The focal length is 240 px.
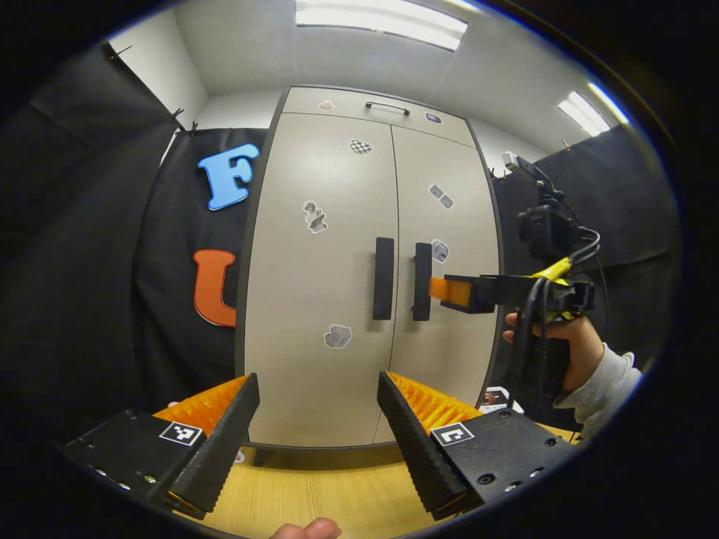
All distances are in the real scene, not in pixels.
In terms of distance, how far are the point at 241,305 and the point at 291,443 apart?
0.992 ft

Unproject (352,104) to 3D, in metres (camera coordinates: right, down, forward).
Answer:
(0.001, -0.436, 0.434)

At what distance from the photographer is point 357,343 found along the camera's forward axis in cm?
36.2

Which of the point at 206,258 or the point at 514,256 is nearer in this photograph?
the point at 206,258

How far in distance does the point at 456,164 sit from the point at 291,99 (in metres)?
0.406

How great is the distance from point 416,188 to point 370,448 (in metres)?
0.574

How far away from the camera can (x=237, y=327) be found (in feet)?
1.047

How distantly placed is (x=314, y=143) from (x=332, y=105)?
0.153 m

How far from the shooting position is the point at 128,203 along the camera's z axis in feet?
1.579

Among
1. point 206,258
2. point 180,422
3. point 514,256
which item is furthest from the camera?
point 514,256

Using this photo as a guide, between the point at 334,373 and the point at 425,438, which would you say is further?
the point at 334,373

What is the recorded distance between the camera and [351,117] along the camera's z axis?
424 mm

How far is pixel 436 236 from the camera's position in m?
0.417

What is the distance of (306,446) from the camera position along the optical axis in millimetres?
315

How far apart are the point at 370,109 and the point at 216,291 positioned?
0.761 metres

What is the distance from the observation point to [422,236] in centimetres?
41.1

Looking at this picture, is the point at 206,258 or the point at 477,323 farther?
the point at 206,258

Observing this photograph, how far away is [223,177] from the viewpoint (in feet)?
2.480

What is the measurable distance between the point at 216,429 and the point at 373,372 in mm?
331

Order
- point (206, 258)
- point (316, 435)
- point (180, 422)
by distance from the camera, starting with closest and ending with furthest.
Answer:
point (180, 422) → point (316, 435) → point (206, 258)

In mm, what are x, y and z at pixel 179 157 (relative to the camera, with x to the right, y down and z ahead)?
(-729, -550, 687)

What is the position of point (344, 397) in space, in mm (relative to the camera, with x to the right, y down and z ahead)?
(-18, 241, 345)

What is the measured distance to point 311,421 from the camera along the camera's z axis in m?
0.325
